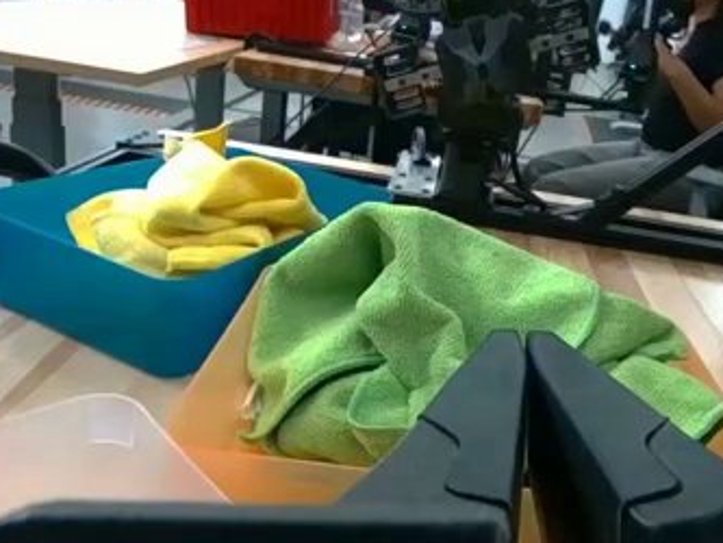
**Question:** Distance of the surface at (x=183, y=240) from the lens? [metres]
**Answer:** From the lens, the surface at (x=183, y=240) is about 0.464 metres away.

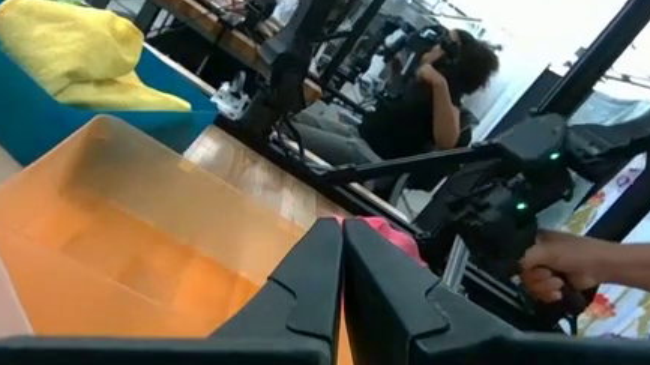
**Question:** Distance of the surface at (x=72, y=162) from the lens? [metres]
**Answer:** From the lens, the surface at (x=72, y=162) is about 0.362 metres away.

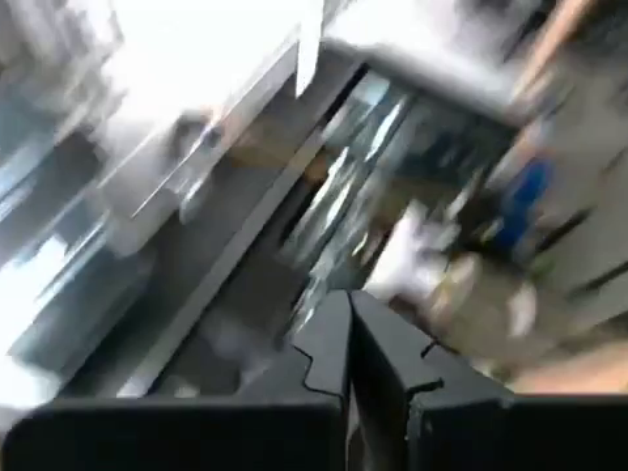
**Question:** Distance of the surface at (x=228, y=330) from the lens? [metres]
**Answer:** From the lens, the surface at (x=228, y=330) is about 4.177 metres away.

